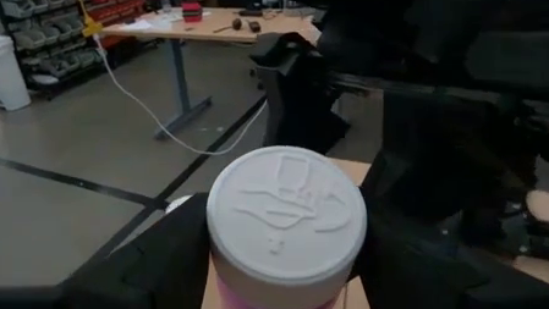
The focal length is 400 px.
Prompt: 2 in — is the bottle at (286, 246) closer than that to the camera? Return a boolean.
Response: False

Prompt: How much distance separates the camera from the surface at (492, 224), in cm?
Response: 63.8 cm

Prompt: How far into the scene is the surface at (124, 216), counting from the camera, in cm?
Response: 205.9 cm

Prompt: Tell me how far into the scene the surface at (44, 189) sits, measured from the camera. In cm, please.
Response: 229.8 cm

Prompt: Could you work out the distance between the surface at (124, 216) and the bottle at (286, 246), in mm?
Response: 2152 mm

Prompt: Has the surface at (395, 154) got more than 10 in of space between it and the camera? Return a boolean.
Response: False

